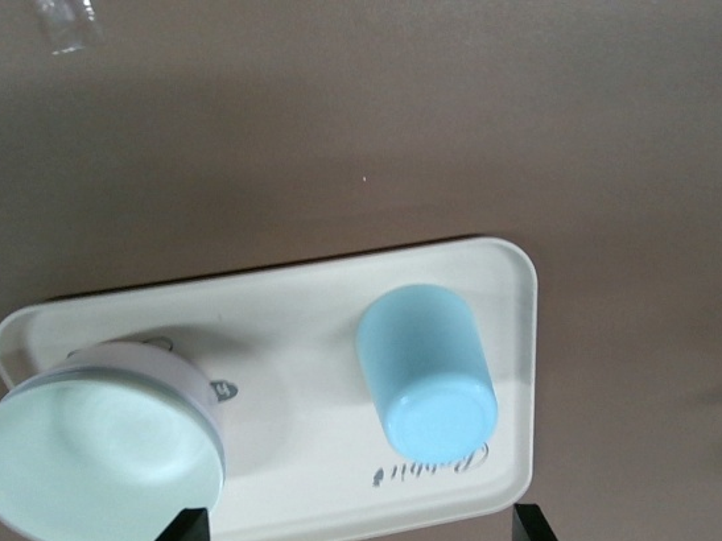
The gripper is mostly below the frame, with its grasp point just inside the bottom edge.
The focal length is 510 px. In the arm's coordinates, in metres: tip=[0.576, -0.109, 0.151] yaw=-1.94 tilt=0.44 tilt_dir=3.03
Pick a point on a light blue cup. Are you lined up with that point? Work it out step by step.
Light blue cup: at (420, 350)
Where the gripper would land: (344, 299)
Error right in the image: about 0.035 m
Error up in the image: about -0.002 m
Image right, in the arm's axes = (cos(yaw), sin(yaw)) = (cos(-1.94), sin(-1.94)) = (-0.361, -0.933)
Image up, in the arm's axes = (-sin(yaw), cos(yaw)) = (0.933, -0.361)
Move = error right * image right + error up * image up = 0.035 * (-0.361, -0.933) + (-0.002) * (0.933, -0.361) = (-0.015, -0.032) m
Target = tip + move = (0.576, -0.109) + (-0.015, -0.032) = (0.561, -0.141) m
Distance to move = sqrt((-0.015)^2 + (-0.032)^2) = 0.035 m
Lined up (within 0.02 m)? 0.035 >= 0.02, so no
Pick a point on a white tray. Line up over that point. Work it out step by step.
White tray: at (317, 478)
Where the gripper would land: (344, 299)
Error right in the image: about -0.028 m
Error up in the image: about -0.137 m
Image right, in the arm's axes = (cos(yaw), sin(yaw)) = (cos(-1.94), sin(-1.94)) = (-0.361, -0.933)
Image up, in the arm's axes = (-sin(yaw), cos(yaw)) = (0.933, -0.361)
Move = error right * image right + error up * image up = -0.028 * (-0.361, -0.933) + (-0.137) * (0.933, -0.361) = (-0.118, 0.076) m
Target = tip + move = (0.576, -0.109) + (-0.118, 0.076) = (0.458, -0.033) m
Distance to move = sqrt((-0.118)^2 + 0.076^2) = 0.140 m
Lined up to begin with (within 0.02 m)? 0.140 >= 0.02, so no
